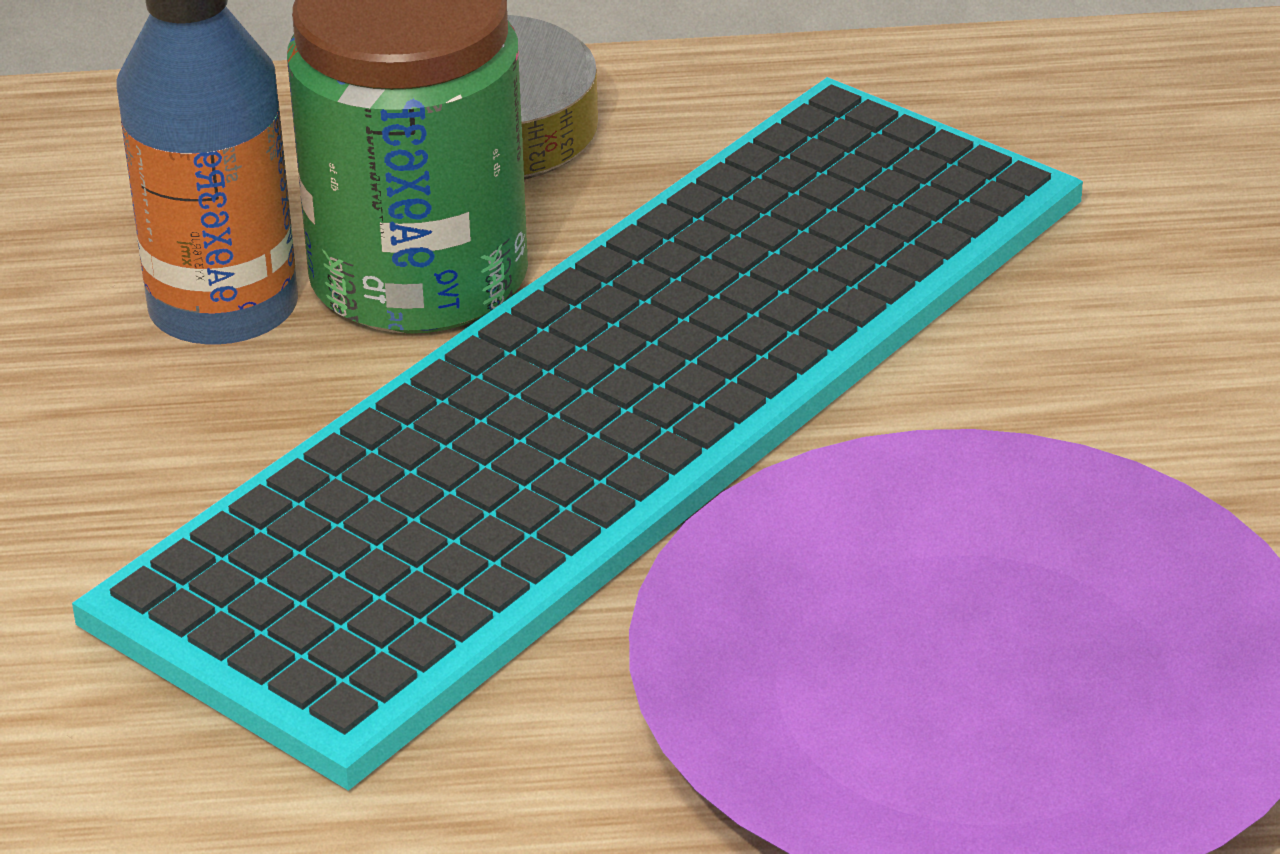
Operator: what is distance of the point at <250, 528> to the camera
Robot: approx. 43 in
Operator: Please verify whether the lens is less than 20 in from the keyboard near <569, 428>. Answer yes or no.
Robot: no
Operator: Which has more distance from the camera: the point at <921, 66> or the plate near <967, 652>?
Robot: the point at <921, 66>
